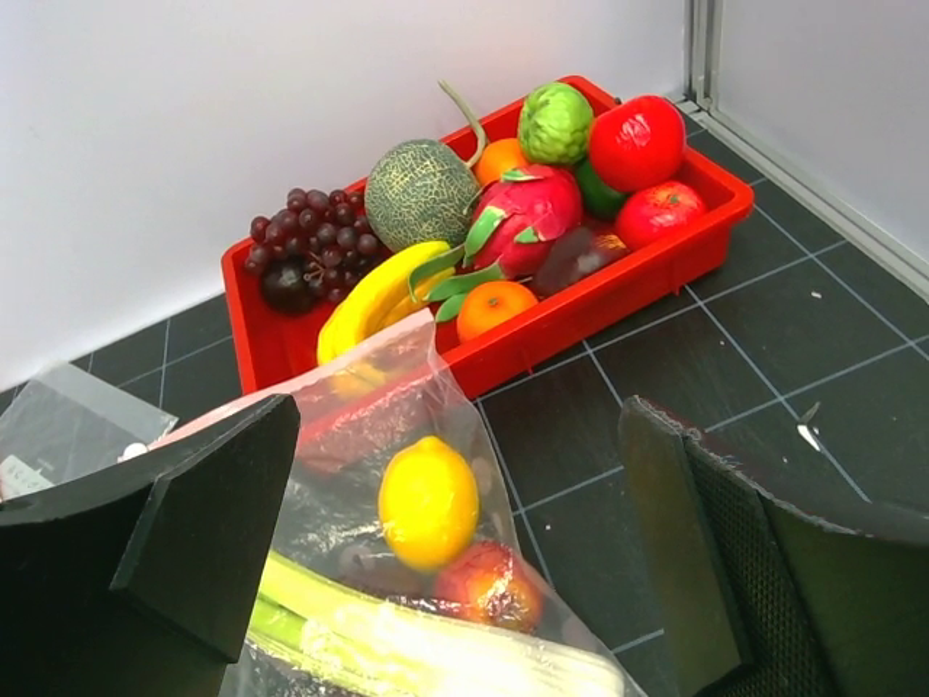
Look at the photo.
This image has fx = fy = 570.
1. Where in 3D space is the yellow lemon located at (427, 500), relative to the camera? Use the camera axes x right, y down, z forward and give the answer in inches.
[-0.9, 3.7, 13.7]
